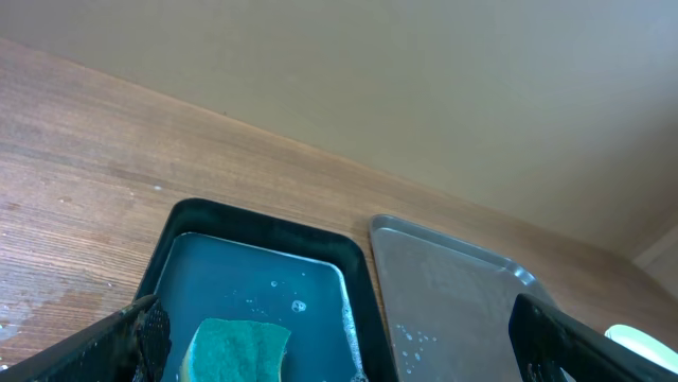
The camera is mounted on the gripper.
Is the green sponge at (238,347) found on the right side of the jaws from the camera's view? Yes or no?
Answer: No
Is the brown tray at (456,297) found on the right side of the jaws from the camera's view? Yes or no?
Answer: Yes
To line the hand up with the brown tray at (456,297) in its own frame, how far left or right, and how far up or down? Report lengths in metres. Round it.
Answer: It's 0.15 metres right and 0.24 metres down.
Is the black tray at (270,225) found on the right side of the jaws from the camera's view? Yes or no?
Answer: No
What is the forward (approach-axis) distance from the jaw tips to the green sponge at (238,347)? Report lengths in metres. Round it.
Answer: The green sponge at (238,347) is 0.09 metres ahead.
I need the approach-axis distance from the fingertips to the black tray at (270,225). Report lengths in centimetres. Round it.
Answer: Still 22 centimetres.
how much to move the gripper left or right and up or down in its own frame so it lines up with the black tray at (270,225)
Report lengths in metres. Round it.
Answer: It's 0.07 metres left and 0.11 metres down.
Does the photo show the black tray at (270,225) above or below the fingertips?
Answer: In the photo, the black tray at (270,225) is above the fingertips.
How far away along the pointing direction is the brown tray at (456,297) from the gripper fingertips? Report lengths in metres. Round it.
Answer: Around 0.26 metres forward.
